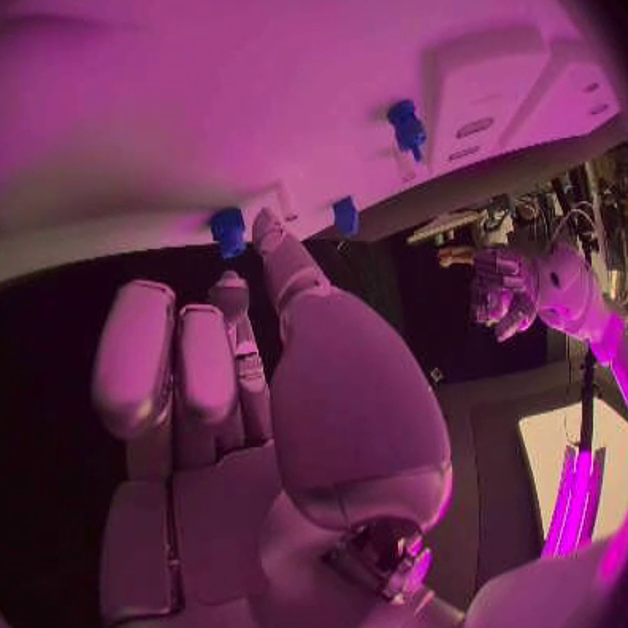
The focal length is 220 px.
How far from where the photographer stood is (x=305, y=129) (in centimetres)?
7.3

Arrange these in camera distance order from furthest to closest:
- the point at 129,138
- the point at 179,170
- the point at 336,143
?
the point at 336,143 > the point at 179,170 > the point at 129,138

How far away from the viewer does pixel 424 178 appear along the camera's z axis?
0.176 m

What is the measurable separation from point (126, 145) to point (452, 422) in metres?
2.758

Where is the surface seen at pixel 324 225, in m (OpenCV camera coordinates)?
(0.013, -0.079, 0.235)

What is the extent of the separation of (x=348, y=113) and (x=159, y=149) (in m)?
0.070

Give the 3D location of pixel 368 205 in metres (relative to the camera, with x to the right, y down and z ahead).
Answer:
(0.059, -0.091, 0.213)

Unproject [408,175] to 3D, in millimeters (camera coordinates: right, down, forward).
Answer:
(58, -65, 112)

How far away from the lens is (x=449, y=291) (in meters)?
2.307

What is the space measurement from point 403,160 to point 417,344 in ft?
9.084

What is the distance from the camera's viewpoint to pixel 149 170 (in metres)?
0.054

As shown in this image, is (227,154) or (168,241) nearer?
(227,154)

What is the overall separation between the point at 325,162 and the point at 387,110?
0.040m

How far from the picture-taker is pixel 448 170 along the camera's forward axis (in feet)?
0.541

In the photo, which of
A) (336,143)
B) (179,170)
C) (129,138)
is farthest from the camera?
(336,143)

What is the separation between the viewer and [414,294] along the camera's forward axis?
243.9cm

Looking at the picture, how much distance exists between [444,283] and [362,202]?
260.1 cm

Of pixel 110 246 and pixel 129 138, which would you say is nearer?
pixel 129 138

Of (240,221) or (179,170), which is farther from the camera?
(240,221)

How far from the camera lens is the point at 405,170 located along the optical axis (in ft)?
0.366

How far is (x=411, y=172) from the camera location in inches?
4.31

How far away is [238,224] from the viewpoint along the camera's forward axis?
0.112 metres

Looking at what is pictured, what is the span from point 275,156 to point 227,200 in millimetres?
36
